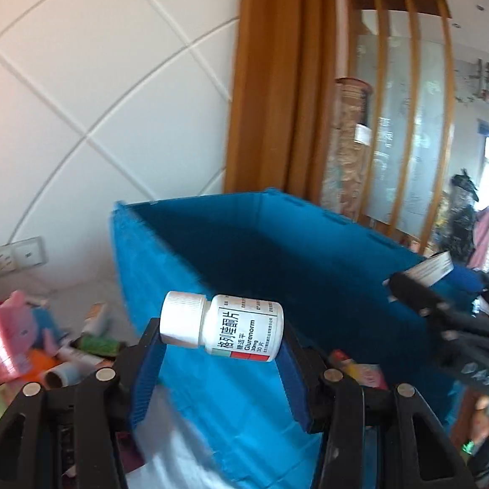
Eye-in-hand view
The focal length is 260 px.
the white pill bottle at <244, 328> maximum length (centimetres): 5.3
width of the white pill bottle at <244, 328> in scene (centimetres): 2.7
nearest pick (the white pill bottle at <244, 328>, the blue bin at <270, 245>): white pill bottle
